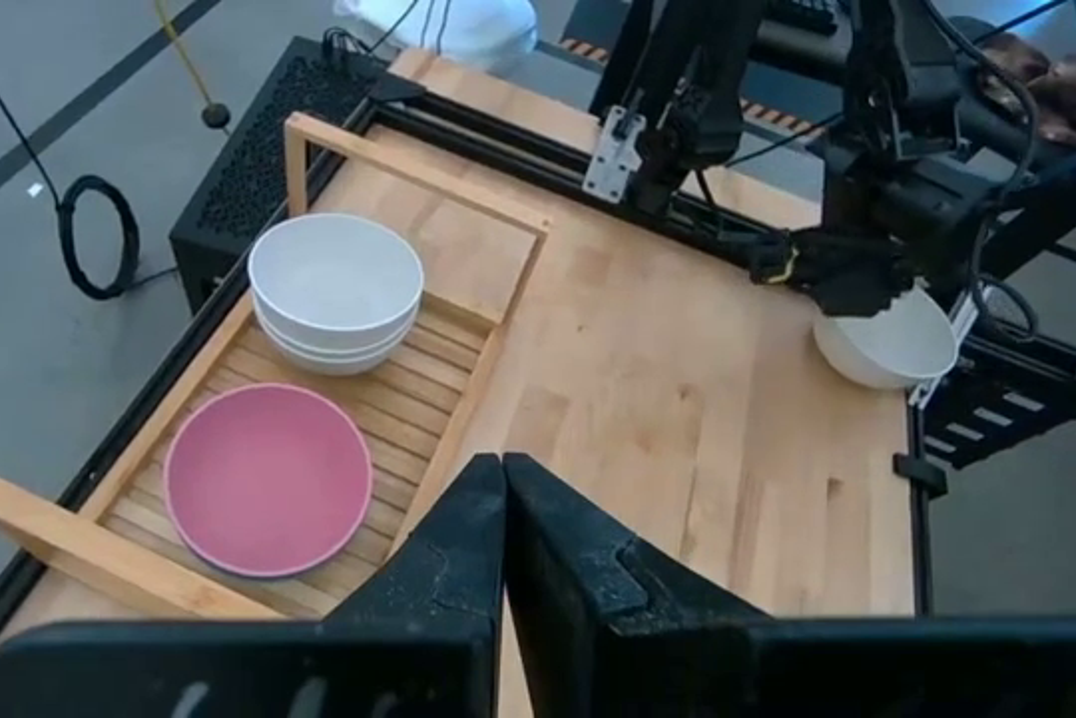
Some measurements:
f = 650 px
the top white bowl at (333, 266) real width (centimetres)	15.0
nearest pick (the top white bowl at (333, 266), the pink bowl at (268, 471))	pink bowl
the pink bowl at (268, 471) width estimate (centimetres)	14.9
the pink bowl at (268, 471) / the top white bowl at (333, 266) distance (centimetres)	20.3
